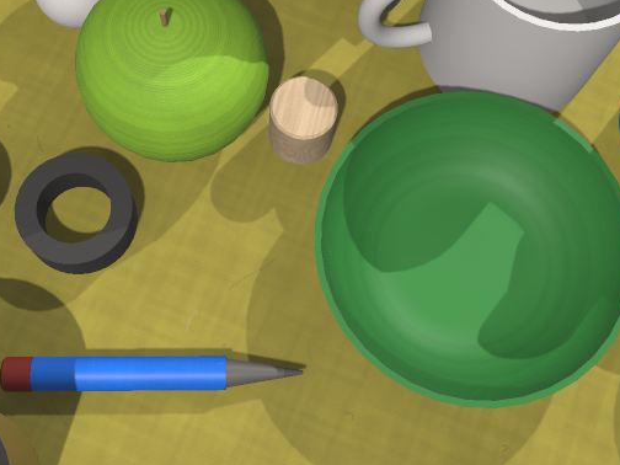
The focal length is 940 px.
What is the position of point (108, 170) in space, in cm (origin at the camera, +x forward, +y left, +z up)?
(41.4, 8.9, 2.7)

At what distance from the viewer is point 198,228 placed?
429mm

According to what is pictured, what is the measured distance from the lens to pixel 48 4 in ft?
1.391

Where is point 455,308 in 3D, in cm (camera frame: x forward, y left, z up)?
(42.1, -6.5, -3.4)

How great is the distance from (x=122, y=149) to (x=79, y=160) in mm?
28

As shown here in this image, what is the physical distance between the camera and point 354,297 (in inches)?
16.07

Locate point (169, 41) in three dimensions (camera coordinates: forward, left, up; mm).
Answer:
(370, 56, 76)

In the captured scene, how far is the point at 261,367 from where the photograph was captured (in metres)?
0.403

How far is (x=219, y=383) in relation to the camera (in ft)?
1.305

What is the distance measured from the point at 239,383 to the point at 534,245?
148mm

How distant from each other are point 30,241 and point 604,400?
10.27 inches

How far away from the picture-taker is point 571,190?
42.4cm

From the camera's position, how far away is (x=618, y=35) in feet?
1.256

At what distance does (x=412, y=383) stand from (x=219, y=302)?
96 mm

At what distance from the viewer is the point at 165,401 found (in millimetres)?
407

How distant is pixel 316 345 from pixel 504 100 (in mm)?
137

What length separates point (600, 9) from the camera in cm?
44.7

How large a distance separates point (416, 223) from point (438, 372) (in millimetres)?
71
